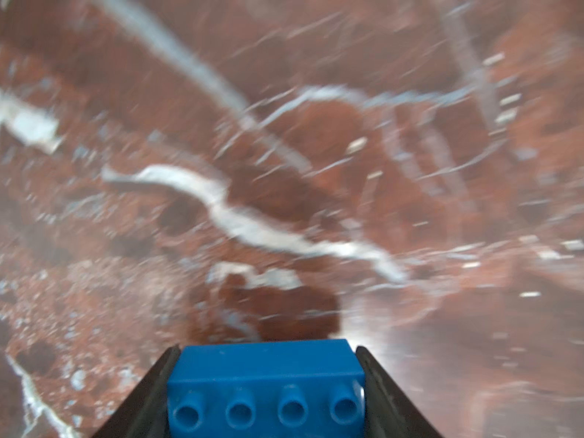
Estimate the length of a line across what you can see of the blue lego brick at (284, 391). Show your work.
Actual size: about 6.2 cm
Edge pixels: (167, 391), (363, 391)
Apparent size = 363 - 167 = 196 px
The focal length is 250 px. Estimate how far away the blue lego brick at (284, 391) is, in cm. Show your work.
Distance from the camera = focal length * actual size / apparent size = 250 * 6.2 / 196 = 7.9 cm
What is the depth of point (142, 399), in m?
0.07
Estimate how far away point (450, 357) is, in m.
0.11
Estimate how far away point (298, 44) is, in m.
0.09
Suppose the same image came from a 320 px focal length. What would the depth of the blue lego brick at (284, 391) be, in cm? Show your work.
Distance from the camera = focal length * actual size / apparent size = 320 * 6.2 / 196 = 10.1 cm
